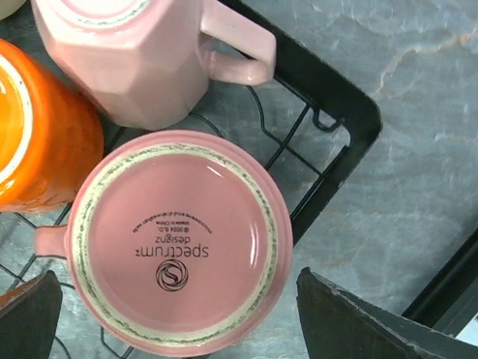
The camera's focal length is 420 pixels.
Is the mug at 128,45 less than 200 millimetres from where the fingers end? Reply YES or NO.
YES
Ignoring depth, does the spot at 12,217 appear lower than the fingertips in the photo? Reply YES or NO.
NO
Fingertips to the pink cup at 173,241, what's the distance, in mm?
15 millimetres
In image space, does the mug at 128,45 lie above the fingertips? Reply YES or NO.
YES
